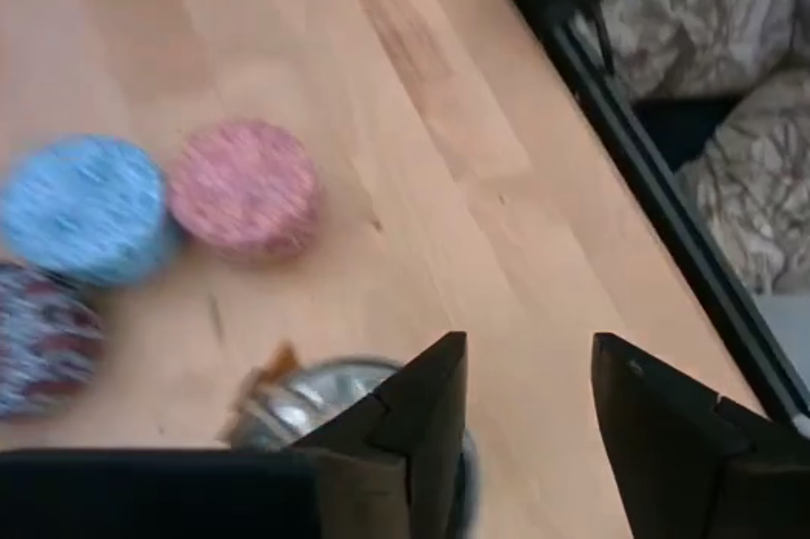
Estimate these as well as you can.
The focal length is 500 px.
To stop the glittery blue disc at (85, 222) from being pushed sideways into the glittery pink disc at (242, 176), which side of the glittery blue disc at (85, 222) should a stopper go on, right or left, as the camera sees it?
Right.
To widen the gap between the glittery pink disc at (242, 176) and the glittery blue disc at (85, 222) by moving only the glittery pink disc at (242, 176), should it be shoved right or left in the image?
Right.
